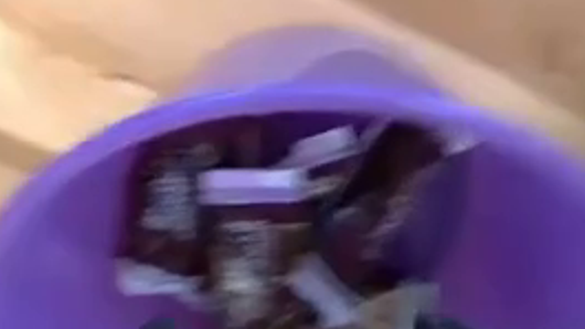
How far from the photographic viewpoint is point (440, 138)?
0.736 ft

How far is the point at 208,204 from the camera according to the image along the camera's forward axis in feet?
0.678

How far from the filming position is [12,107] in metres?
0.234

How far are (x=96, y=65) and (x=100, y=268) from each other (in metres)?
0.066

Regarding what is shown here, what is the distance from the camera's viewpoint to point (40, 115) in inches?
9.27

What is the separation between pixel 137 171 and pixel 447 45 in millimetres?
101

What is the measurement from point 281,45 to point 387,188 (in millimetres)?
54

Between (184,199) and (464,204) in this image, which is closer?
(184,199)

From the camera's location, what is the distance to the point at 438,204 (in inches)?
8.94

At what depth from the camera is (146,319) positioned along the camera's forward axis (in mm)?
220

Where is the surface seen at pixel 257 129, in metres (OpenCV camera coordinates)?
(-0.011, -0.010, 0.215)

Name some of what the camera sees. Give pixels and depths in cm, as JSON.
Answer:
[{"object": "purple basket", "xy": [559, 285], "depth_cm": 18.3}]

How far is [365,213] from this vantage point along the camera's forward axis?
214mm

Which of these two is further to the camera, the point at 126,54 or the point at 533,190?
the point at 126,54

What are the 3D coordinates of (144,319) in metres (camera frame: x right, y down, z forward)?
(-0.047, 0.048, 0.219)

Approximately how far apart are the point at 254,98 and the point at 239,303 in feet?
0.392

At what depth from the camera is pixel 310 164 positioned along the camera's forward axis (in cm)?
21.6
